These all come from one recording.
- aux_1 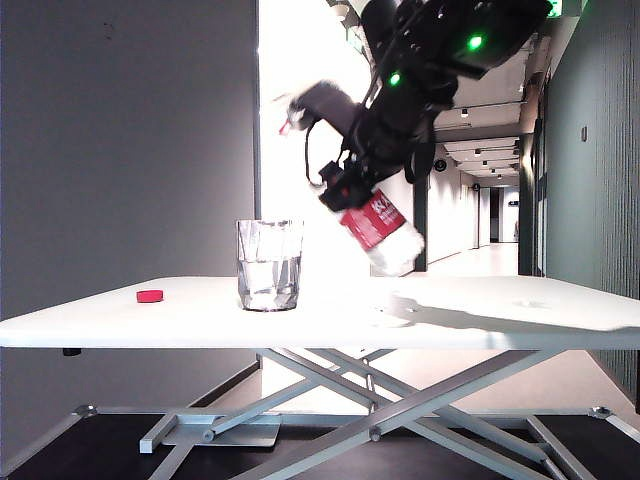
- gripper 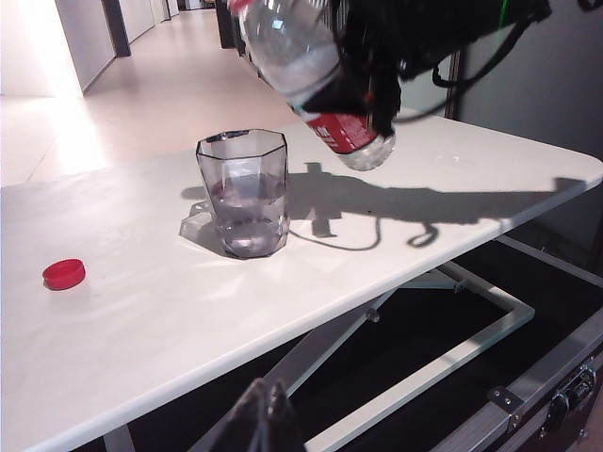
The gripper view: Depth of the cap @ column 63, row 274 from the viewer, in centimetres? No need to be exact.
38 centimetres
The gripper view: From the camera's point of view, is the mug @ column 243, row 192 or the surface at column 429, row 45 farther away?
The mug @ column 243, row 192
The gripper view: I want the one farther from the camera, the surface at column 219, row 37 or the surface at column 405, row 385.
The surface at column 219, row 37
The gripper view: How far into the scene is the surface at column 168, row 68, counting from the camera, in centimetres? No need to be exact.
471 centimetres
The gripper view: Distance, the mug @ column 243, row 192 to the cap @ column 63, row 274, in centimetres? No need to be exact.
17 centimetres
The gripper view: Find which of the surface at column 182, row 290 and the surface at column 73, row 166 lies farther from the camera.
The surface at column 73, row 166
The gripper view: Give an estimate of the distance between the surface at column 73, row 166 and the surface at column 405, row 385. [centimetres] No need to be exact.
269 centimetres
